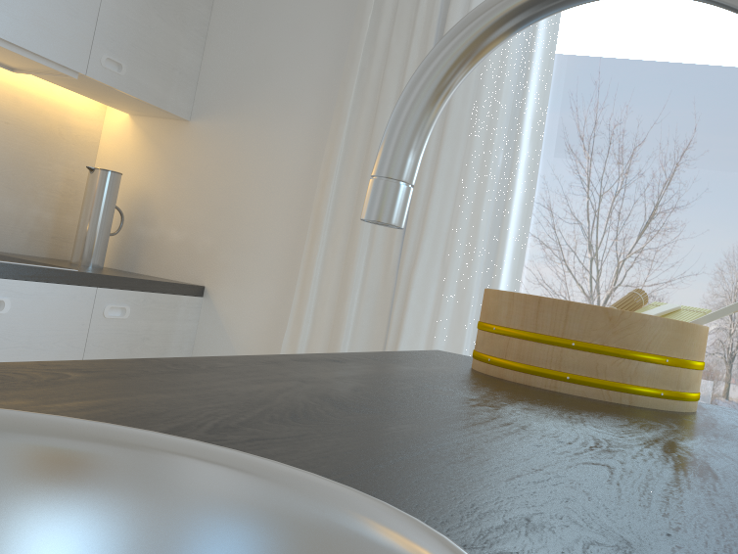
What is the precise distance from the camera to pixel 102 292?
2669 mm

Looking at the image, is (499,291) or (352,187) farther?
(352,187)

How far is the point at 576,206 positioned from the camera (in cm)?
284

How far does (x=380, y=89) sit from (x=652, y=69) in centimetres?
91

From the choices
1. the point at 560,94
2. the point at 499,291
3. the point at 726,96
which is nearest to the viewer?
the point at 499,291

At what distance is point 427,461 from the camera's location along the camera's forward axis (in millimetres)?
576

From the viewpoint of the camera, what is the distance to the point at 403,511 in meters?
0.44

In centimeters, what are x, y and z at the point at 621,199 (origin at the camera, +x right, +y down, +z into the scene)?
(82, -25, 279)

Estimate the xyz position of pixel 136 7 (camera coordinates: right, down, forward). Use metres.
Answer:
(-0.78, -0.90, 2.88)

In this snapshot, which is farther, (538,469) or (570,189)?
(570,189)

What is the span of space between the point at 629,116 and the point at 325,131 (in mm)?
1051

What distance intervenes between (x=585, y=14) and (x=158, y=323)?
1.79 metres

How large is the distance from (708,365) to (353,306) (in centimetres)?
114

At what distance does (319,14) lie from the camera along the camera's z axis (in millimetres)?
3121

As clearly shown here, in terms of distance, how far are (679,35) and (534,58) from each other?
1.59ft

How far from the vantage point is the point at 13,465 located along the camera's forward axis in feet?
1.57

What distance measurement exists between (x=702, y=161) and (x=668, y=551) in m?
2.49

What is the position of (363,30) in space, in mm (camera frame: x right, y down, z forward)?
(-19, -856, 2971)

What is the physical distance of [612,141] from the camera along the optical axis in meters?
2.81

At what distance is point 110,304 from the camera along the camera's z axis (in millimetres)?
2714

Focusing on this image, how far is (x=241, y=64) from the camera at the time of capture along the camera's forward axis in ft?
10.6

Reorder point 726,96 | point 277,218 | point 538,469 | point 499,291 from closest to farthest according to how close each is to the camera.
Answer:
1. point 538,469
2. point 499,291
3. point 726,96
4. point 277,218
